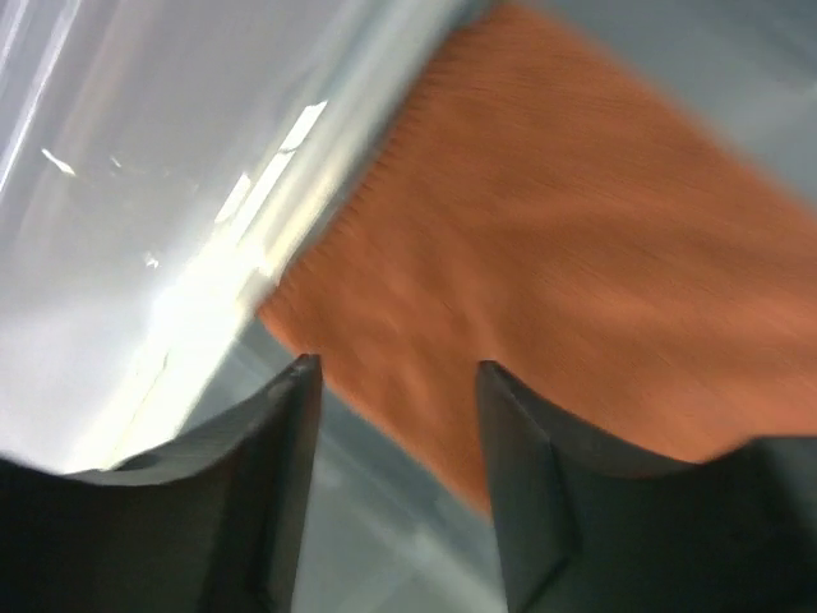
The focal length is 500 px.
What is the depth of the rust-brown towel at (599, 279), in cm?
15.7
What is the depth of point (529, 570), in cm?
9.1
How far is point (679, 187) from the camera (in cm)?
13.8
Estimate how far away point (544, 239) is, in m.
0.149
